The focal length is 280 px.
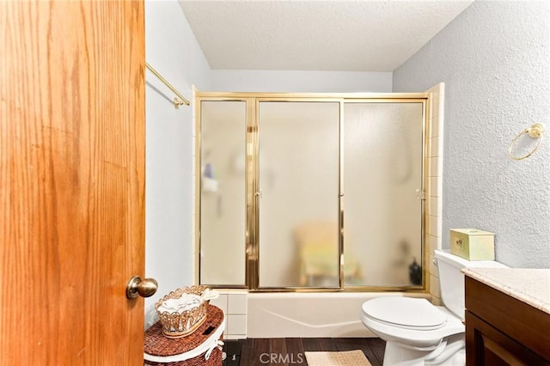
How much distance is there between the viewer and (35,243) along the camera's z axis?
42 centimetres

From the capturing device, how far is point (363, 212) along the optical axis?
2.32 metres

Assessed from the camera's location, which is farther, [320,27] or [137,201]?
[320,27]

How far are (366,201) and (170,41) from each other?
179cm

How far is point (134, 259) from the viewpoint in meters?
0.69

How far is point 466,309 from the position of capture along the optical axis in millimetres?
1057

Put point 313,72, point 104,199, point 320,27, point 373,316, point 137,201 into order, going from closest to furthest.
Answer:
1. point 104,199
2. point 137,201
3. point 373,316
4. point 320,27
5. point 313,72

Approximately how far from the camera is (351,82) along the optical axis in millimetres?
2906

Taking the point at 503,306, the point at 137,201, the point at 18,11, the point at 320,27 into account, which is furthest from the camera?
the point at 320,27

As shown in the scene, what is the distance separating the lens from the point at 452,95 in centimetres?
198

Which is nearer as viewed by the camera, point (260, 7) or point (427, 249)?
point (260, 7)

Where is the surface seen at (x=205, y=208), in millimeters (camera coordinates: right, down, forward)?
(-552, 202, 2268)

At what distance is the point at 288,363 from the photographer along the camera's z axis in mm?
1894

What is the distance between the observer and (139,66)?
712 mm

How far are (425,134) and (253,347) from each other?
212cm

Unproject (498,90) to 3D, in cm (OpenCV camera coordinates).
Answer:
(123, -51, 156)

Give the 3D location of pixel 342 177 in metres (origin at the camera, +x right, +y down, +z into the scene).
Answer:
(0.55, -0.05, 2.30)

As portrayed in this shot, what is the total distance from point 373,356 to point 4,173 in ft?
7.42

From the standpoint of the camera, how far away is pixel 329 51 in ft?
7.91

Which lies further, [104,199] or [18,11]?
[104,199]

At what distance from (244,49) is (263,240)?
161 centimetres

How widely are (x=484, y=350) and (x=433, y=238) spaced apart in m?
1.37

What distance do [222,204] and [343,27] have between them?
5.22ft
